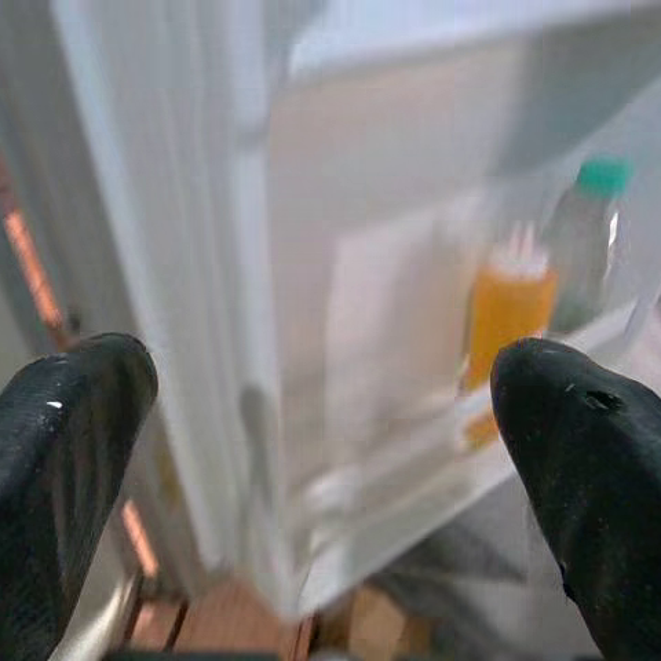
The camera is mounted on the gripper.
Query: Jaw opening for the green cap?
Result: 31 mm
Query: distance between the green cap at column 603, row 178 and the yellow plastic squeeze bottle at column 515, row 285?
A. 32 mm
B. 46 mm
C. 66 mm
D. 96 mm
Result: D.
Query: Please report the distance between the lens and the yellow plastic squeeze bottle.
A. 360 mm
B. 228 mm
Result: A.
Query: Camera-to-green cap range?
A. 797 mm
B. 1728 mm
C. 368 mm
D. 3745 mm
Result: C.
